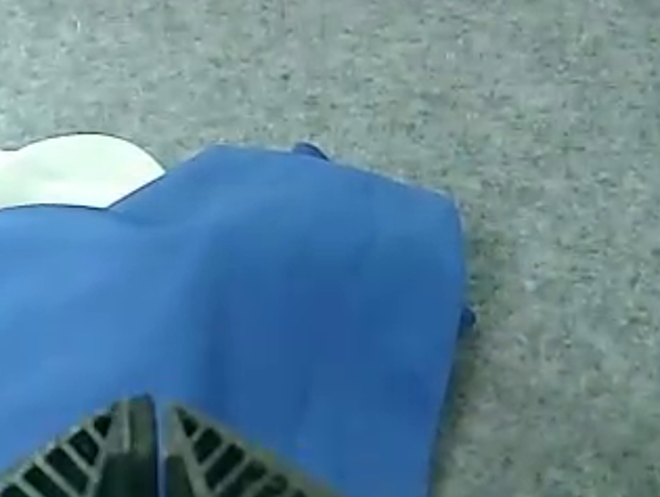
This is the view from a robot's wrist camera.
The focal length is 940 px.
is the cream shirt @ (34, 170) further away than 200 mm from cam
True or false?
true
The cream shirt @ (34, 170) from point (485, 449), distance in mm? Digits only.
211
i need the depth for point (122, 122)
(in mm) Digits only.
460
Can you tell me which is farther away, point (493, 34) or point (485, 449)?
point (493, 34)
Please verify whether the lens is less than 190 mm from point (195, 193). True or false?
false
Is point (434, 1) nearer than 300 mm to the camera or not? True or false?
false
